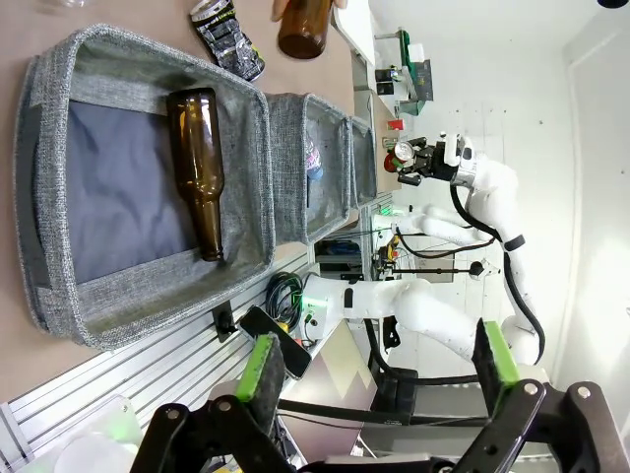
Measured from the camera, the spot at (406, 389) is 8.8 feet away.
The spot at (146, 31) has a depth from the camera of 1.0 feet.
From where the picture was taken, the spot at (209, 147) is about 1.2 feet away.
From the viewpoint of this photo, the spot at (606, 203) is 8.0 feet away.
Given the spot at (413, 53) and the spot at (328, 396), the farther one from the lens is the spot at (413, 53).
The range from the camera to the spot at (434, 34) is 10.3 feet.
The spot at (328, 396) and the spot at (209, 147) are 2.9 feet apart.
